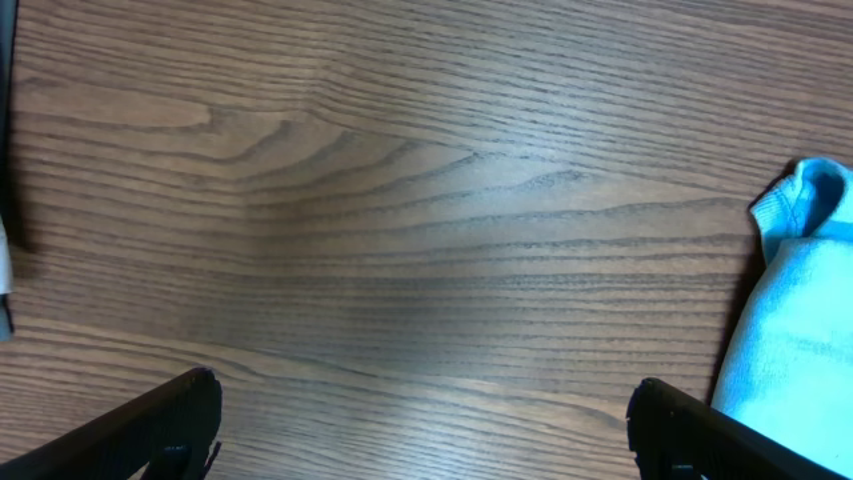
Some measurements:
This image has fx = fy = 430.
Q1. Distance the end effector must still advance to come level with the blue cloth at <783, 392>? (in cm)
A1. 9

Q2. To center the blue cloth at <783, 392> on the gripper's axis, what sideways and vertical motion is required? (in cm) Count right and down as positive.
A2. (18, 9)

